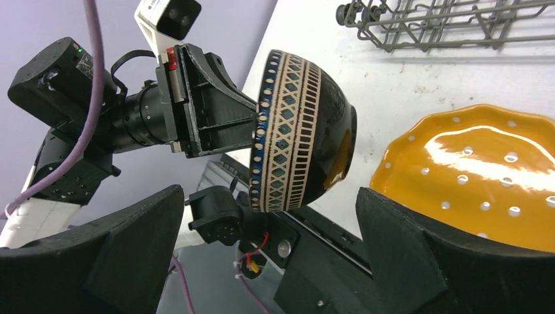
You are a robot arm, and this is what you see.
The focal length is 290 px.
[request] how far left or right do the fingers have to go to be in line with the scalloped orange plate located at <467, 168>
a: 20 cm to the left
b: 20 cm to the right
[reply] b
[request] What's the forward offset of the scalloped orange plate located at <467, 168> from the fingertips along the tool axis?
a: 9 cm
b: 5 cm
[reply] a
